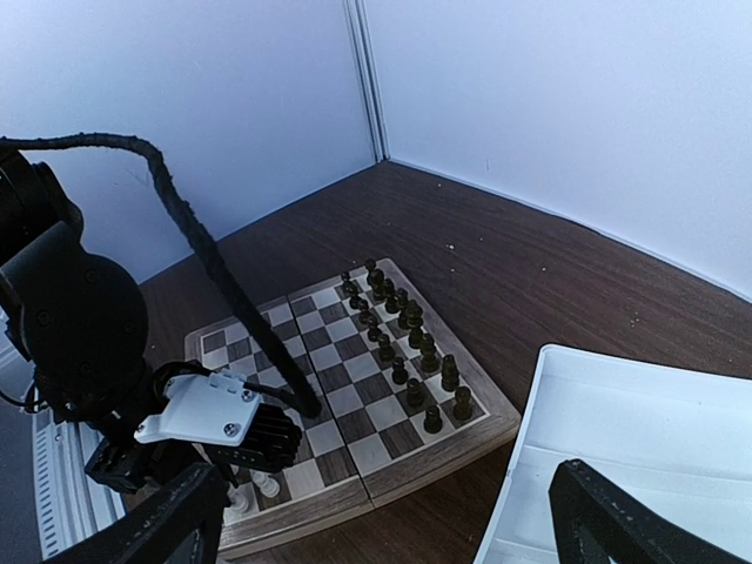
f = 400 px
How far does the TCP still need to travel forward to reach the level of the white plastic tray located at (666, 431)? 14.1 cm
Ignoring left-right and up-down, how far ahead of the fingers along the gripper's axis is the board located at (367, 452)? 16.3 cm
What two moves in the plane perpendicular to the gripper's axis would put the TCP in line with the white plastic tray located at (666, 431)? Right by 25.9 cm, down by 15.4 cm
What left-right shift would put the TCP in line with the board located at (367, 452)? Left by 1.4 cm
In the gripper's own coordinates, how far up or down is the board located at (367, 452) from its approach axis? Down by 16.9 cm
